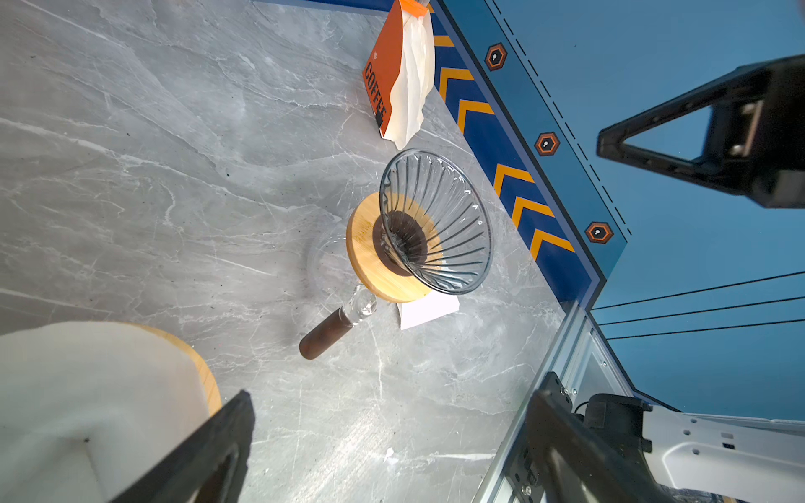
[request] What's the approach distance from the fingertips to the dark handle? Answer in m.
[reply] Approximately 0.128m.
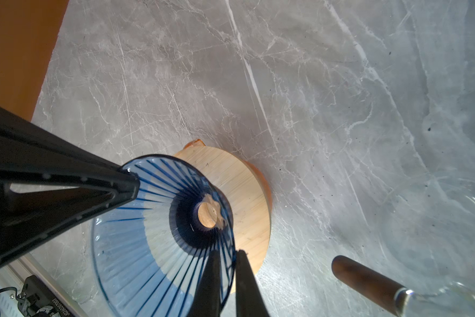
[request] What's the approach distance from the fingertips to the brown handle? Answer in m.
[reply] Approximately 0.015m.
